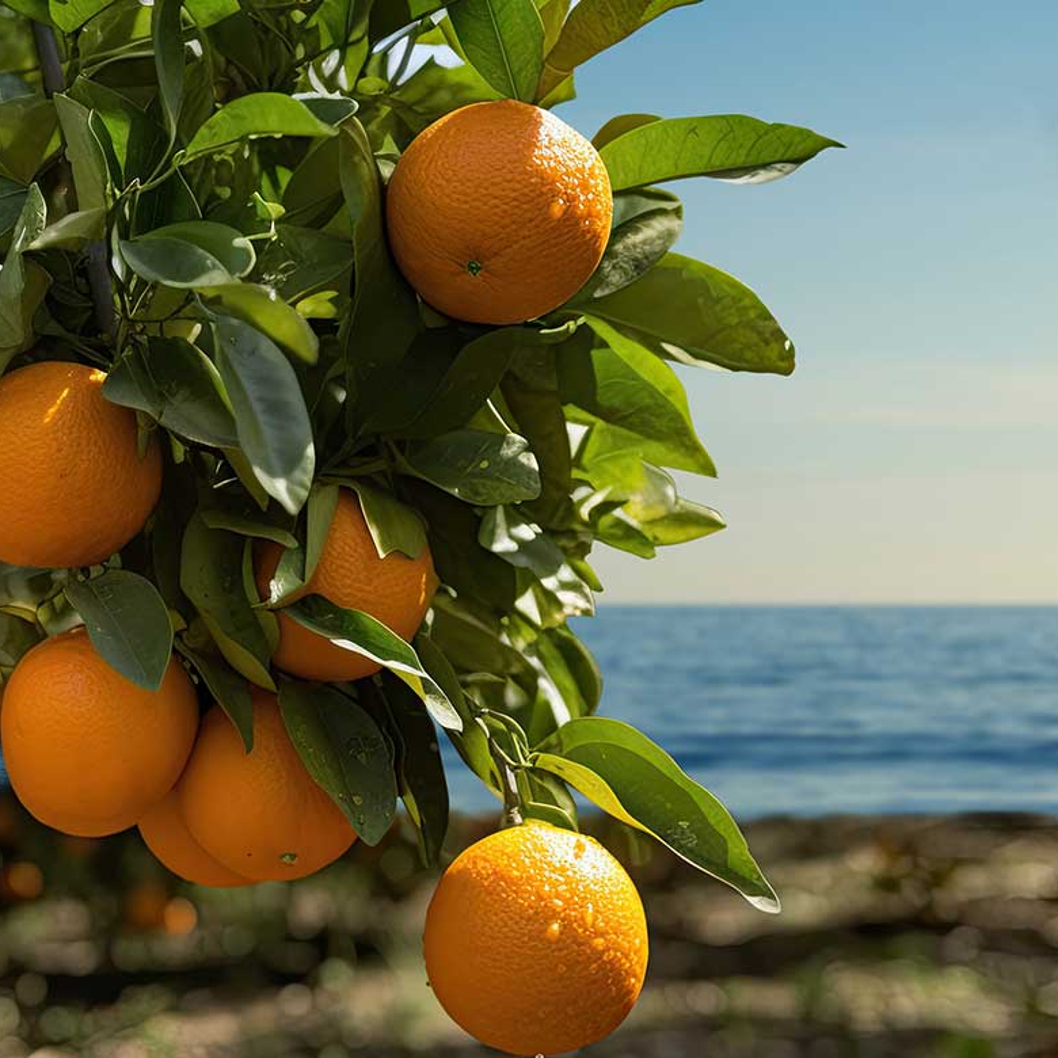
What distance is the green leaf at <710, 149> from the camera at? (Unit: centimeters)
That's 72.5 cm.
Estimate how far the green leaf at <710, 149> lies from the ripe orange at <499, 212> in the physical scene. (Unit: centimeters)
My estimate is 10.1 cm.
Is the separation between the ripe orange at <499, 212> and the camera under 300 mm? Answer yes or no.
No
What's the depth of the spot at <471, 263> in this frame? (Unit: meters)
I'd estimate 0.677 m.
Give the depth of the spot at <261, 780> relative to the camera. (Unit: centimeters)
About 71.6 cm.
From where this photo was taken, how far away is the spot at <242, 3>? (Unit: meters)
Depth: 0.726 m.
